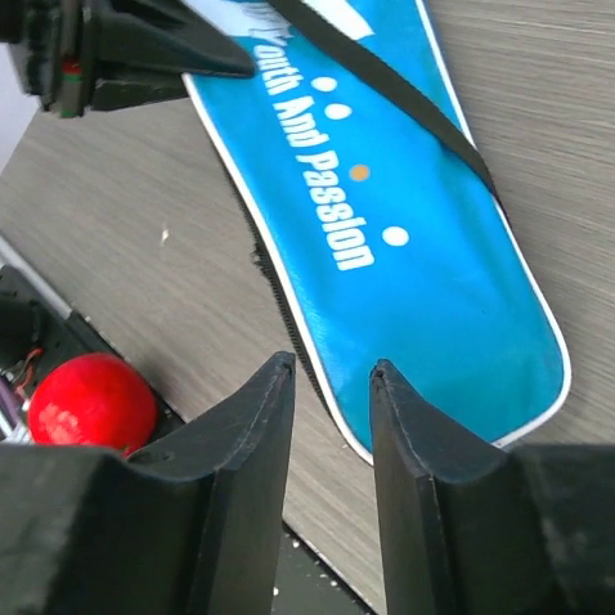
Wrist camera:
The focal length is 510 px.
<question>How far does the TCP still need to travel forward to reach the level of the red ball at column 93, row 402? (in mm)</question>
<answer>73 millimeters</answer>
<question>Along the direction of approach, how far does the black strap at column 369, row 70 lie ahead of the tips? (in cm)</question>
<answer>18.3 centimeters</answer>
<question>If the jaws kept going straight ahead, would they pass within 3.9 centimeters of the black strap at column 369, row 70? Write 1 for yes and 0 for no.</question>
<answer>1</answer>
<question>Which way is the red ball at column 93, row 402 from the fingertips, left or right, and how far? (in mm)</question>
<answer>left: 152 millimeters</answer>
